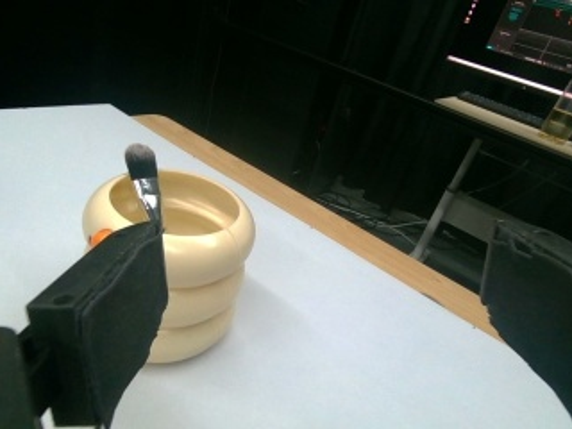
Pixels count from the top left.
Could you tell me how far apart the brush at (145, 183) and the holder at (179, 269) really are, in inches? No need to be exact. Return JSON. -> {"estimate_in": 3}
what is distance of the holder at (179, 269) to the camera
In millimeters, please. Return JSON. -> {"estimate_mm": 212}
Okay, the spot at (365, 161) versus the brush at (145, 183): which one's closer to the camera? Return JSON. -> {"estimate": "brush at (145, 183)"}
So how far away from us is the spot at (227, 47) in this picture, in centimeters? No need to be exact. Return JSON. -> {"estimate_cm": 144}
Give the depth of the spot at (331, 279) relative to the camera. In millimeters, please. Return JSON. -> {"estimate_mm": 383}
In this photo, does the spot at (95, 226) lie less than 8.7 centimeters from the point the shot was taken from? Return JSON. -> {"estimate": false}
